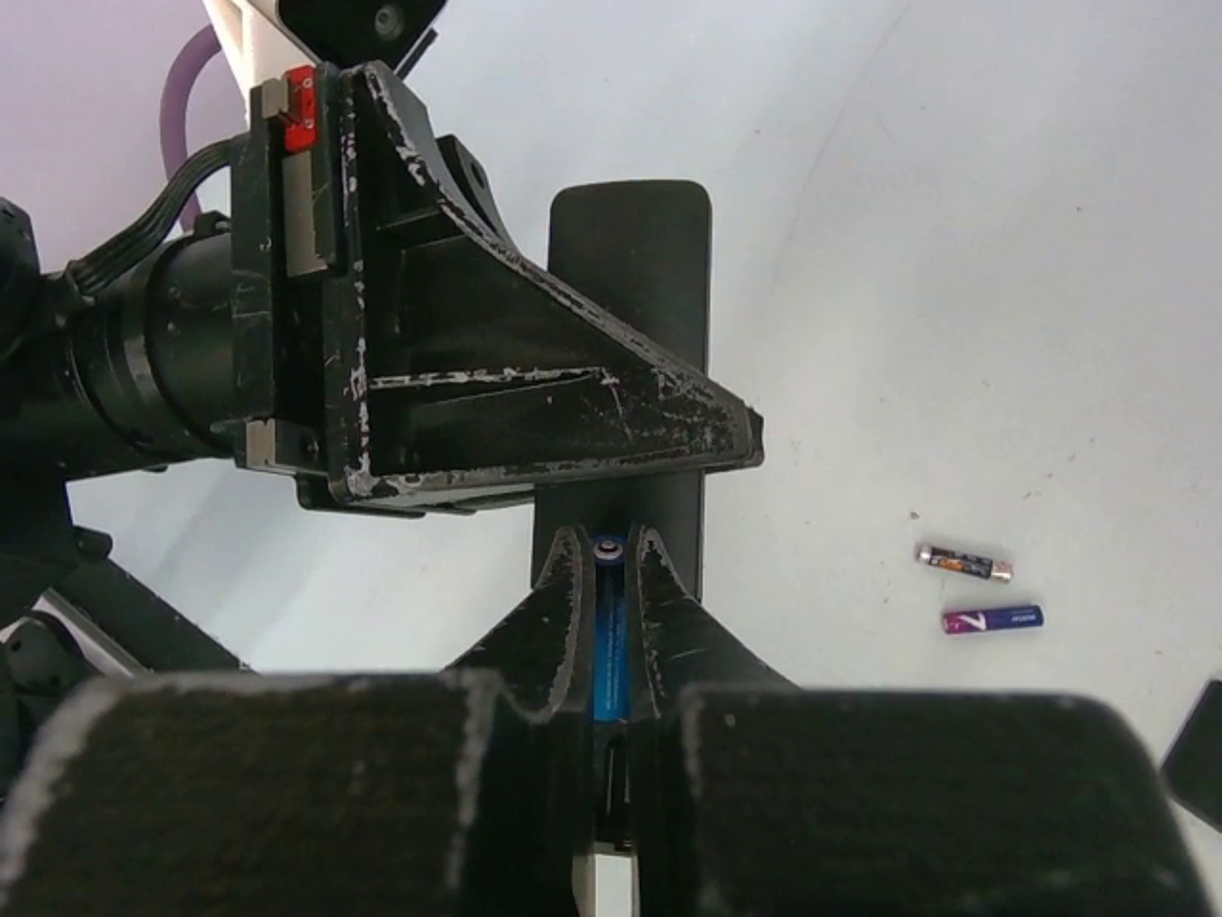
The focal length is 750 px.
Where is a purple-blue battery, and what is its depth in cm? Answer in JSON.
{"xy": [1024, 616], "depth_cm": 33.0}
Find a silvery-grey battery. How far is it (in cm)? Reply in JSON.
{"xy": [944, 558], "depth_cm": 34.7}
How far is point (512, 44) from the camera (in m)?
0.560
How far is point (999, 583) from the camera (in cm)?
34.4
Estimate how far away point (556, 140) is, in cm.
51.0
